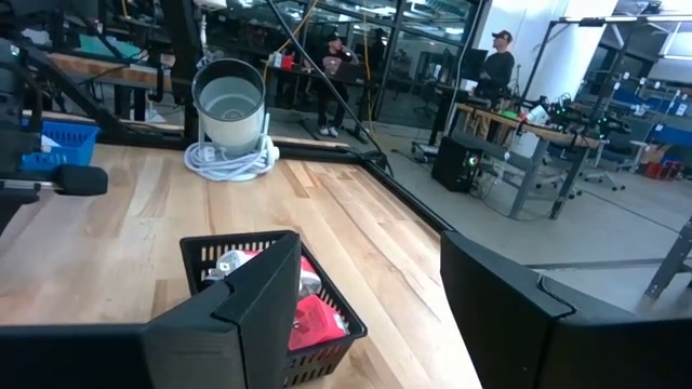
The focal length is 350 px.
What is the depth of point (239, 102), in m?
0.606
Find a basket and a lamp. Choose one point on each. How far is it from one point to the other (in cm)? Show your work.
Basket: pixel (314, 361), depth ≈ 25.4 cm
Lamp: pixel (231, 158), depth ≈ 62.0 cm
Difference in the image plane ≈ 25.6 cm
Depth difference = 62.0 - 25.4 = 36.6 cm
Total distance = sqrt(difference in the image plane^2 + depth difference^2) = sqrt(25.6^2 + 36.6^2) = 44.7 cm
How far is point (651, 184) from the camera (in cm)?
473.1
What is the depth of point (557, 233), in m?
2.879
